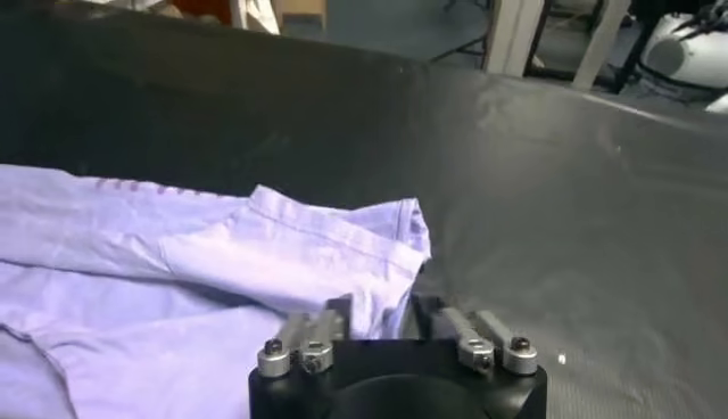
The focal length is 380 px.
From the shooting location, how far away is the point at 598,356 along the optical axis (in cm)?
25.3

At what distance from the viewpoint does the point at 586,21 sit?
277.0 centimetres

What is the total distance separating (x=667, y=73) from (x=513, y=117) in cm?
239.9

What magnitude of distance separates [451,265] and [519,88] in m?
0.315

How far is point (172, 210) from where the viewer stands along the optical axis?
31.1 centimetres

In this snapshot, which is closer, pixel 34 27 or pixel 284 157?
pixel 284 157

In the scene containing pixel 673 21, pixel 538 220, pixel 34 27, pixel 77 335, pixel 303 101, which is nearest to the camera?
pixel 77 335

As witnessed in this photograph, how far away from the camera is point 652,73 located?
2.198 meters

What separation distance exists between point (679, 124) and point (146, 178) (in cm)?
60.4

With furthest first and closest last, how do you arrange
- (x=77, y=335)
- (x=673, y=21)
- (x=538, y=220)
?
(x=673, y=21) → (x=538, y=220) → (x=77, y=335)

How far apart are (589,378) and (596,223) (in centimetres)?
14.9

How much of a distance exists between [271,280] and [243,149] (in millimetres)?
188

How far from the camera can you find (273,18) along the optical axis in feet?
4.069

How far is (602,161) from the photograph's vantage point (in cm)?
39.7

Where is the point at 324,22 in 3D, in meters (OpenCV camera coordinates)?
(-0.299, -1.386, 2.680)

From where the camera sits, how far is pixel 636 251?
316 millimetres

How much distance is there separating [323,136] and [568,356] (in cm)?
30.8

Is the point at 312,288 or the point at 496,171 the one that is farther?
the point at 496,171

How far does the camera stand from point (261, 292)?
0.864 ft

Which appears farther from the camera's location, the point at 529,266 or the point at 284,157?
the point at 284,157

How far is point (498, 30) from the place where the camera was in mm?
1103

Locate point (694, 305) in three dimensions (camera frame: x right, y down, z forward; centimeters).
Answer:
(24.9, 6.9, 28.1)

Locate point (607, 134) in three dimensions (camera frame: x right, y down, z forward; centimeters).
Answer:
(27.9, -9.3, 42.9)
